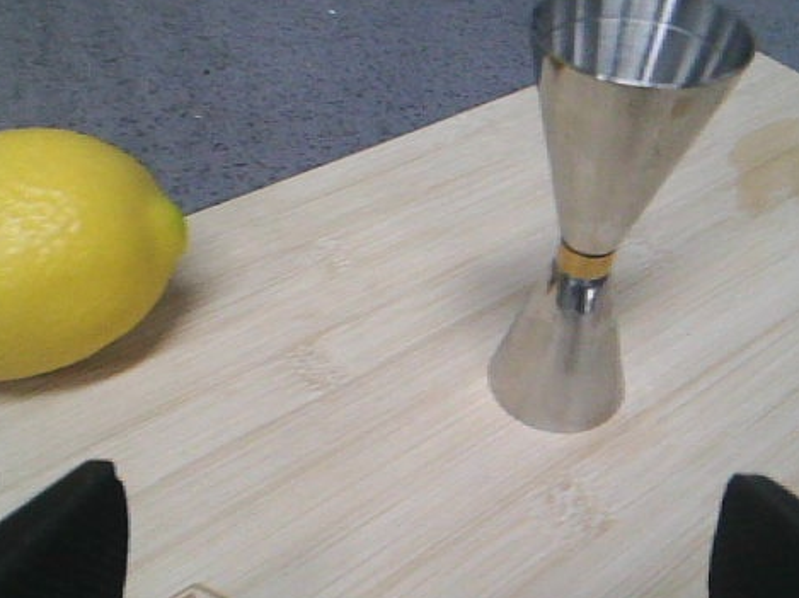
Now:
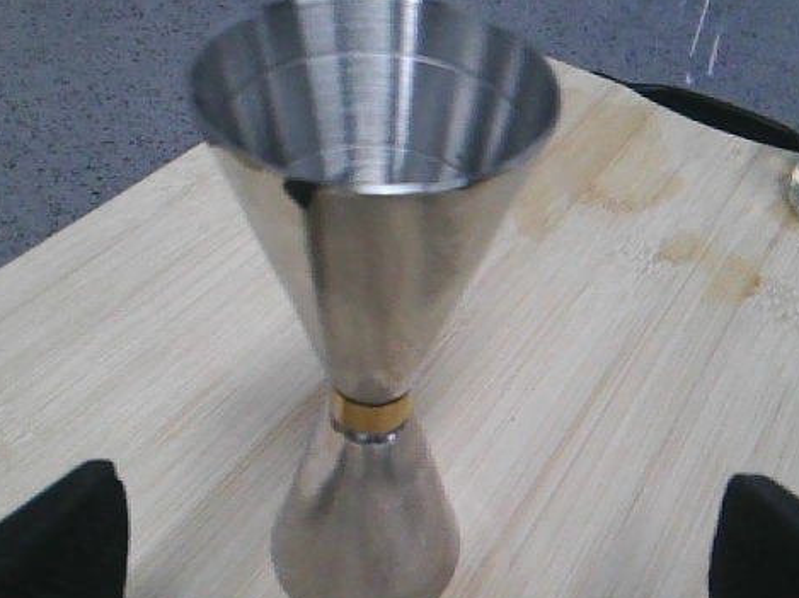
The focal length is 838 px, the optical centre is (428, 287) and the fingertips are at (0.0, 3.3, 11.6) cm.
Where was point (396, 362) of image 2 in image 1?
[608, 217]
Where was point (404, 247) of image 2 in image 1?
[623, 125]
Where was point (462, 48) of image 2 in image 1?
[697, 20]
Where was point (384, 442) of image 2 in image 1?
[585, 288]
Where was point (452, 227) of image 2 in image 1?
[662, 115]
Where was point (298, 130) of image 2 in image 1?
[586, 63]
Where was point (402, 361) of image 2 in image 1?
[613, 217]
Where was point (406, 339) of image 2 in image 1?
[614, 202]
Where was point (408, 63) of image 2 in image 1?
[662, 29]
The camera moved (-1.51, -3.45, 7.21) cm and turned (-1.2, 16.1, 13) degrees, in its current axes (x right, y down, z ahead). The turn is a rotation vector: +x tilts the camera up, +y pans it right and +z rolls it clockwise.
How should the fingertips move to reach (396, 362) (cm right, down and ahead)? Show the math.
Match in image 1: (608, 217)
Lens distortion: small
With the camera's turn undone = (608, 217) rotated by (1.2, -16.1, -13) degrees = (350, 189)
Parallax in y = 189 - 362 = -173 px
Pixels from centre = 189 - 287 = -98 px
Depth = (focal length × move down - pixels from centre × move ahead) / parallax = (838 × (-3.45) - (-98) × 7.21) / (-173) = (-2891.1 - (-706.58)) / (-173) = -2184.52 / (-173) = 12.6 cm
Right of the camera = (x - centre x) × depth / focal length = (396 - 428) × 12.6 / 838 = -0.5 cm
Down from the camera = (y - centre y) × depth / focal length = (362 - 287) × 12.6 / 838 = 1.1 cm
Offset = (right, down, depth) - fingertips = (-0.5, 1.1, 12.6) - (0.0, 3.3, 11.6) = (-0.5, -2.2, 1.0) cm
Between the fingers? no
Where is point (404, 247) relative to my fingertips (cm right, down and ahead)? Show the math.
Match in image 1: (623, 125)
Lens distortion: small
With the camera's turn undone = (623, 125) rotated by (1.2, -16.1, -13) degrees = (344, 97)
Parallax in y = 97 - 247 = -150 px
Pixels from centre = 97 - 287 = -190 px
Depth = (focal length × move down - pixels from centre × move ahead) / parallax = (838 × (-3.45) - (-190) × 7.21) / (-150) = (-2891.1 - (-1369.9)) / (-150) = -1521.2 / (-150) = 10.1 cm
Right of the camera = (x - centre x) × depth / focal length = (404 - 428) × 10.1 / 838 = -0.3 cm
Down from the camera = (y - centre y) × depth / focal length = (247 - 287) × 10.1 / 838 = -0.5 cm
Offset = (right, down, depth) - fingertips = (-0.3, -0.5, 10.1) - (0.0, 3.3, 11.6) = (-0.3, -3.8, -1.5) cm
Between the fingers? no
